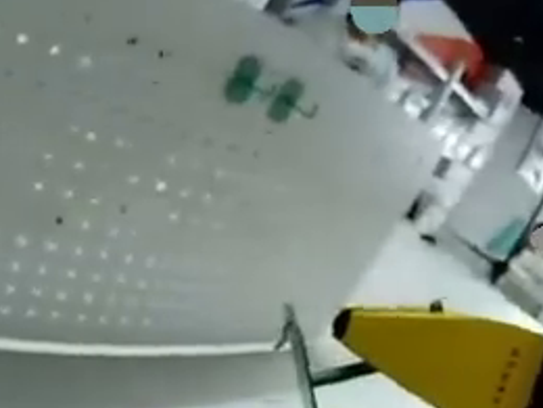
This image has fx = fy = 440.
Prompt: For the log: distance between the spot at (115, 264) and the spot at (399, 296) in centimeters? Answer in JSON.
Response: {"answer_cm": 88}

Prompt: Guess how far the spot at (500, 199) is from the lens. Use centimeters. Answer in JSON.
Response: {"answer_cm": 480}

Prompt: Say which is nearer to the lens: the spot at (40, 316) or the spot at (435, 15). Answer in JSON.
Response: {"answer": "spot at (40, 316)"}

